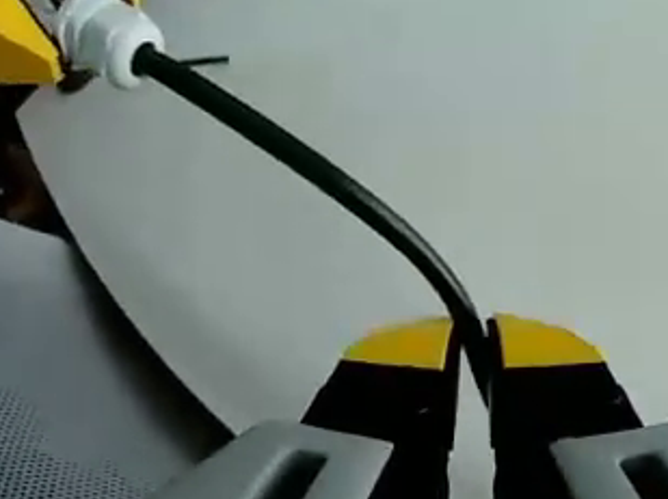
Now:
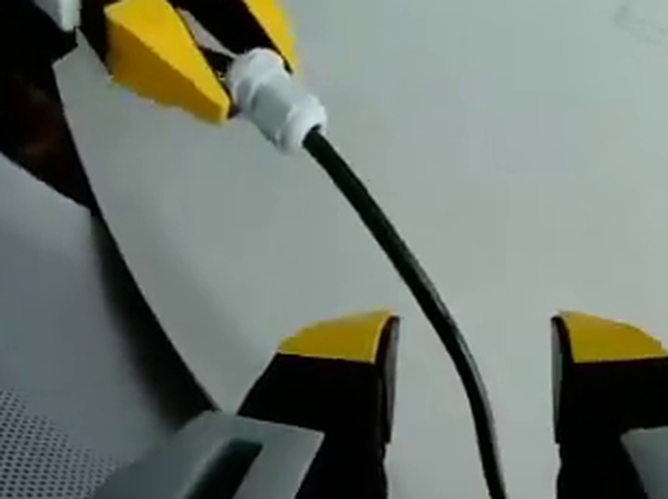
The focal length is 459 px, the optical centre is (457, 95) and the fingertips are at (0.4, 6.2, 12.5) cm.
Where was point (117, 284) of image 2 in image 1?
[101, 307]
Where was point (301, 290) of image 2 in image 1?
[270, 267]
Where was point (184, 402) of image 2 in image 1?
[185, 414]
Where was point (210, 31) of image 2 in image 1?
out of view
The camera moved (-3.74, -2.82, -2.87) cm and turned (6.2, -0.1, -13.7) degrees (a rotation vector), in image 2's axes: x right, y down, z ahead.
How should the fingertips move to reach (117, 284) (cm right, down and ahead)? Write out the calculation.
Match in image 1: (101, 307)
Lens distortion: too large to triangulate
Estimated depth ≈ 23.0 cm
Right of the camera ≈ -23.2 cm
Down from the camera ≈ 12.9 cm
From the fingertips = (right, down, depth) − fingertips = (-23.2, 12.9, 23.0) − (0.4, 6.2, 12.5) = (-23.6, 6.7, 10.5) cm
If I closed now, would that point be between the fingertips? no
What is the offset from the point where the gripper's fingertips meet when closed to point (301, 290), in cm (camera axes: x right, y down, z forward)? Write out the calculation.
Match in image 1: (270, 267)
Lens distortion: too large to triangulate
Estimated depth ≈ 25.0 cm
Right of the camera ≈ -9.5 cm
Down from the camera ≈ 11.9 cm
From the fingertips = (right, down, depth) − fingertips = (-9.5, 11.9, 25.0) − (0.4, 6.2, 12.5) = (-9.9, 5.7, 12.5) cm
If I closed now, would that point be between the fingertips? no
